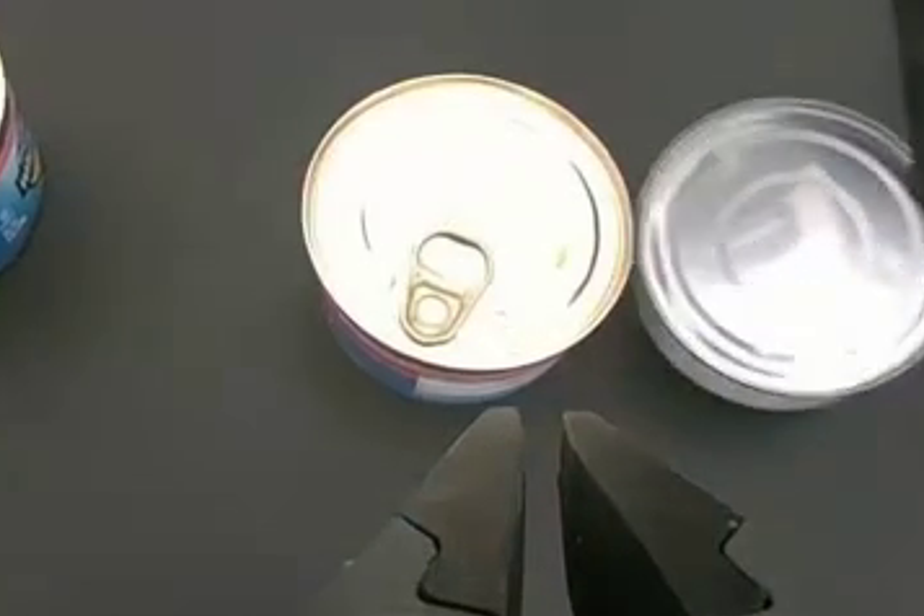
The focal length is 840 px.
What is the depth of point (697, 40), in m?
0.308
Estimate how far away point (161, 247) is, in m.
0.246
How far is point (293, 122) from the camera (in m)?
0.269
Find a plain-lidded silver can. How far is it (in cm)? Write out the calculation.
Pixel: (801, 265)
Opposite edges: (801, 102), (801, 407)
Apparent span = 407 - 102 = 305 px
True span ≈ 8.6 cm
Distance from the camera = focal length · true span / apparent span = 840 · 8.6 / 305 = 23.7 cm
